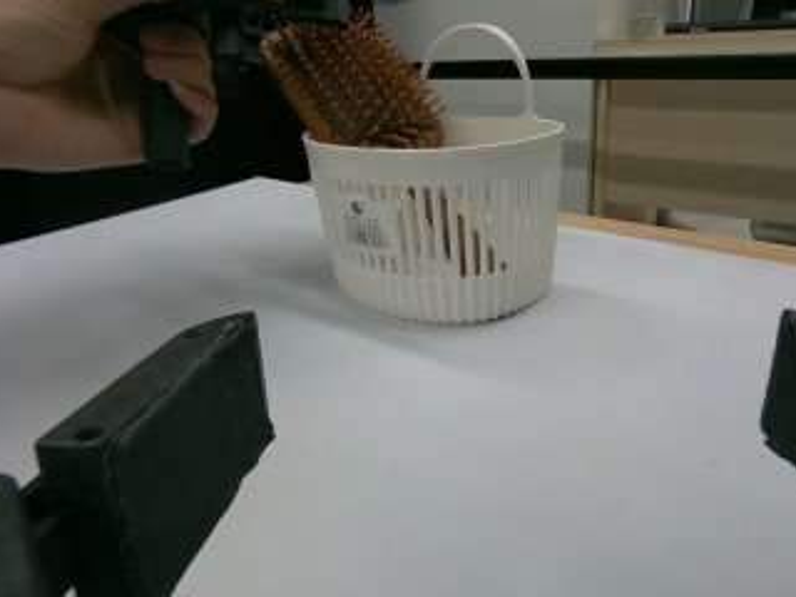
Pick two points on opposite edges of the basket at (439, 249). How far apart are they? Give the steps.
Actual size ≈ 14.1 cm
Opposite edges: (320, 206), (561, 153)
Size in the image = √((561 − 320)² + (206 − 153)²) = 247 px
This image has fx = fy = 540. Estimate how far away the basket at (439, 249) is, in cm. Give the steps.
Depth = focal length × actual size / size in the image = 540 × 14.1 / 247 = 30.8 cm
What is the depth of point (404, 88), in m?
0.33
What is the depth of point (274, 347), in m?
0.30
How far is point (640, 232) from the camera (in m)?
0.50
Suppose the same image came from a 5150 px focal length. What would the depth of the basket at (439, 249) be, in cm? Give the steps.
Depth = focal length × actual size / size in the image = 5150 × 14.1 / 247 = 294.0 cm
